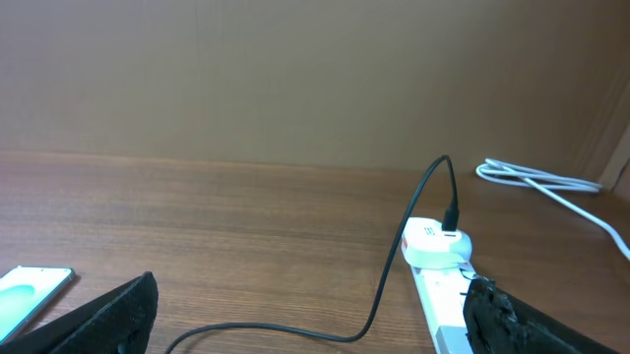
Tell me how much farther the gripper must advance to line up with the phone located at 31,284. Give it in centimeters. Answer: ~17.2 centimeters
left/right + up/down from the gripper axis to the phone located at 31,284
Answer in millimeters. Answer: left 285 millimeters; down 162 millimeters
